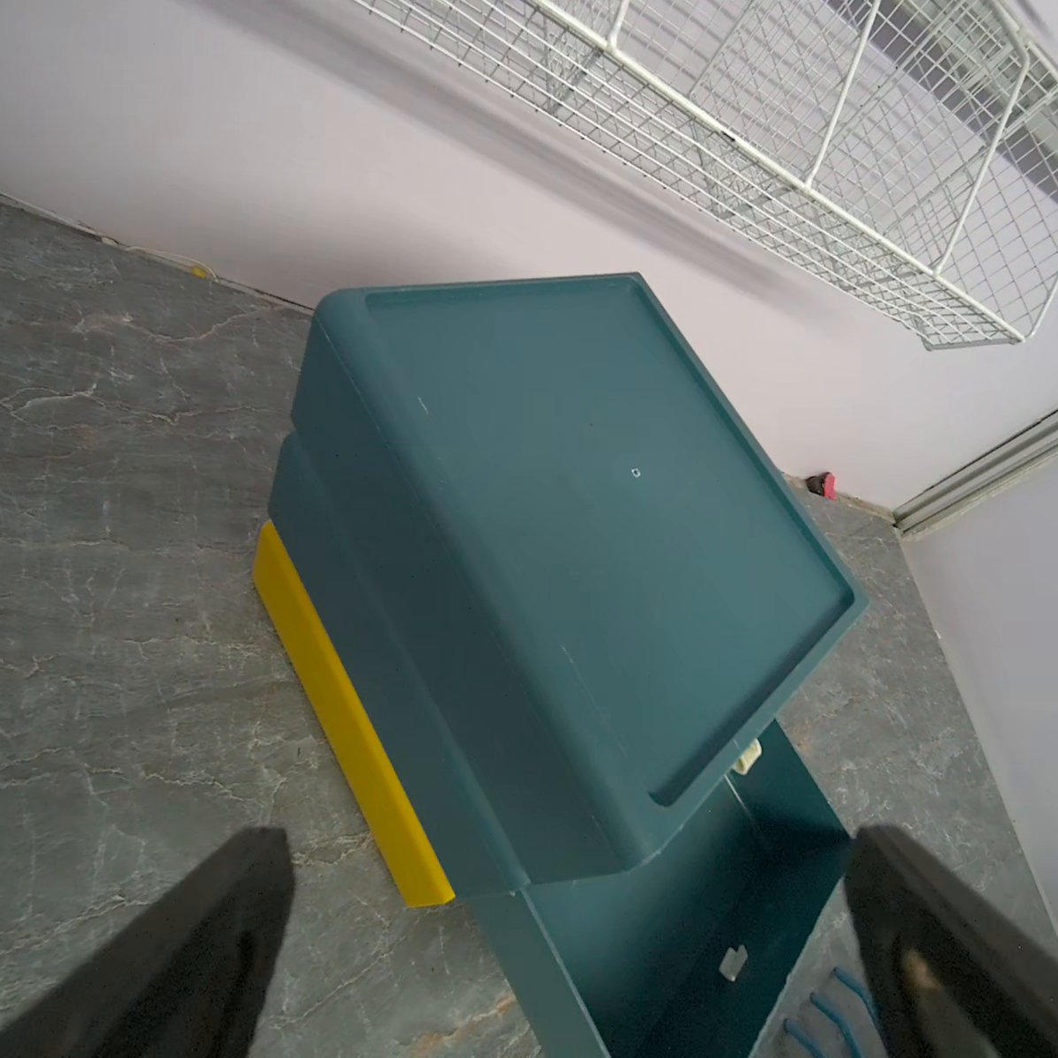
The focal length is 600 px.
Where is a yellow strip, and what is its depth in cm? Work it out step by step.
Pixel: (353, 740)
Endpoints: (258, 545), (433, 905)
Apparent size = sqrt((433 - 258)**2 + (905 - 545)**2) = 400 px
Physical size ~ 19.6 cm
Distance from the camera = focal length * physical size / apparent size = 600 * 19.6 / 400 = 29.4 cm
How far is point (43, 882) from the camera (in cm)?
26.5
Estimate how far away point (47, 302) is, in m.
0.388
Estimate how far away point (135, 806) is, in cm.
29.2
